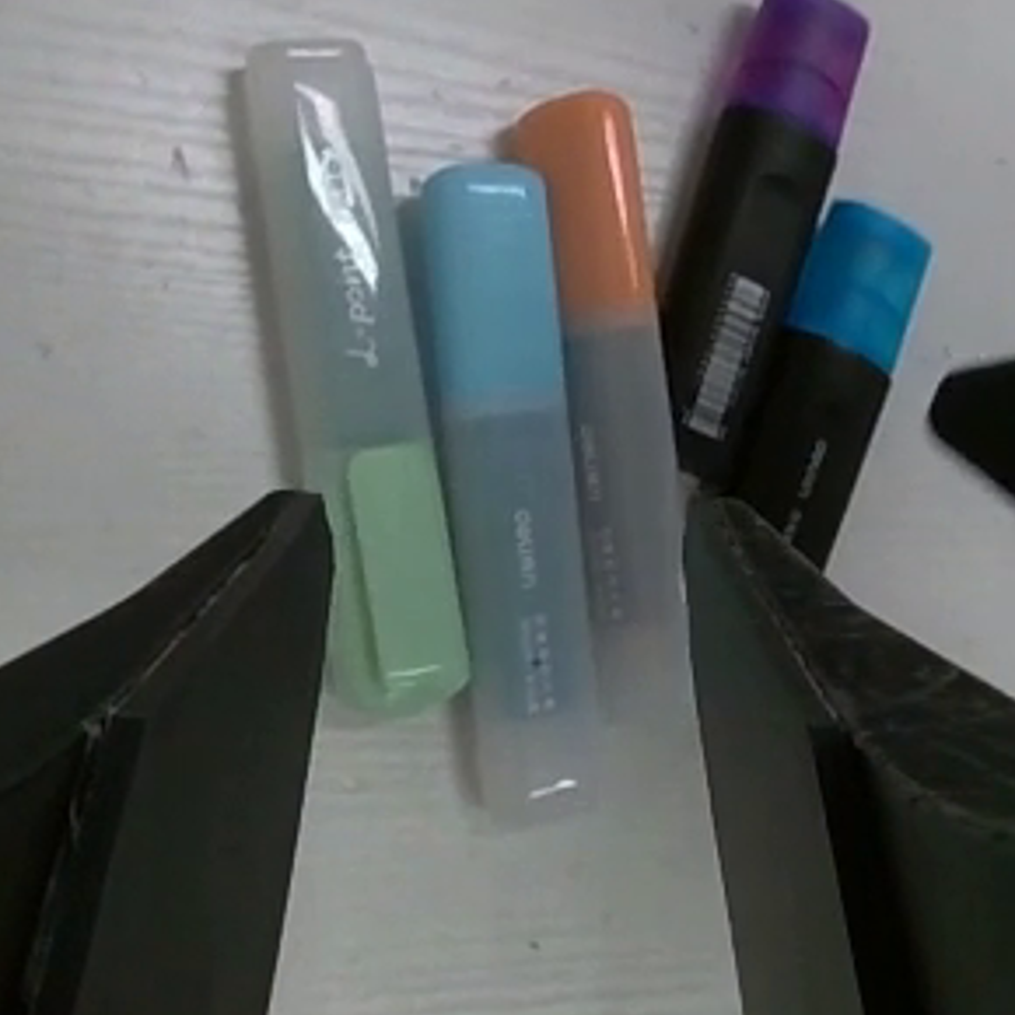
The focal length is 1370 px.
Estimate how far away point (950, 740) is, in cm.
8.0
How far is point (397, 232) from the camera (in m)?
0.25
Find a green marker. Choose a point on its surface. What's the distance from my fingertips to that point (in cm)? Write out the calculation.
Where the fingertips would meet: at (502, 522), depth: about 14.9 cm
Green marker: at (351, 390), depth: about 23.6 cm
Ahead = object depth - fingertip depth = 23.6 - 14.9 = 8.7 cm
Right of the fingertips: about -2.9 cm
Down from the fingertips: about -1.3 cm
Straight-line distance = sqrt(ahead^2 + right^2 + down^2) = sqrt(8.7^2 + (-2.9)^2 + (-1.3)^2) = 9.3 cm
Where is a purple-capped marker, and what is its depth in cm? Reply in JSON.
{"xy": [757, 232], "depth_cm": 27.6}
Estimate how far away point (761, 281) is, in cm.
27.5
